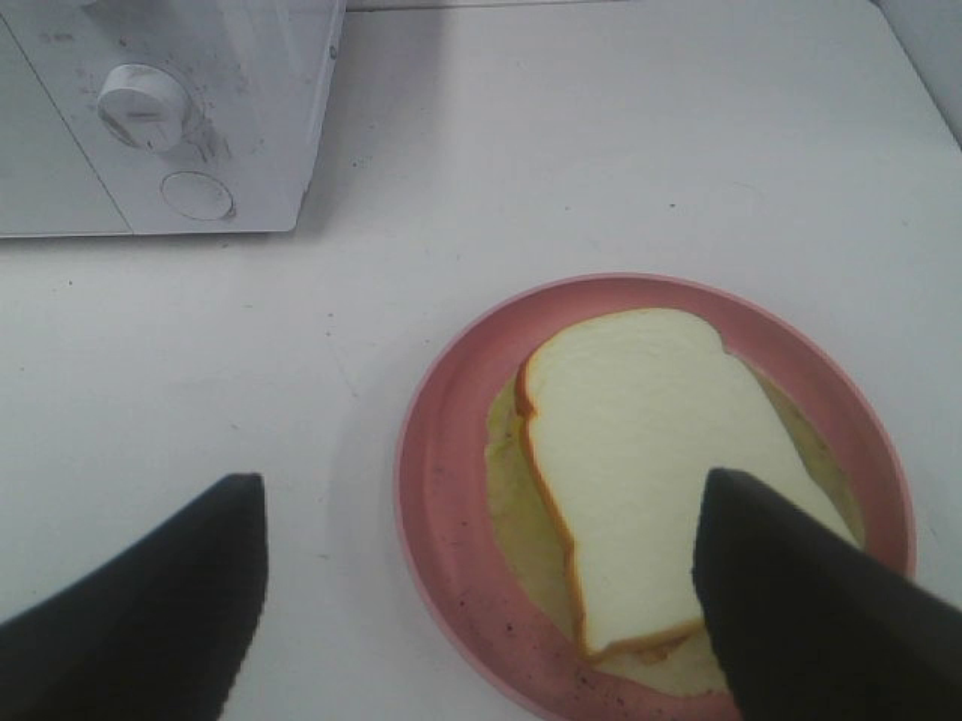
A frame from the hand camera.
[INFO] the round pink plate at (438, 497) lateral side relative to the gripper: Left.
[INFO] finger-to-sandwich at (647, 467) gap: 187 mm.
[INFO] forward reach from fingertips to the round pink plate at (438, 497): 183 mm.
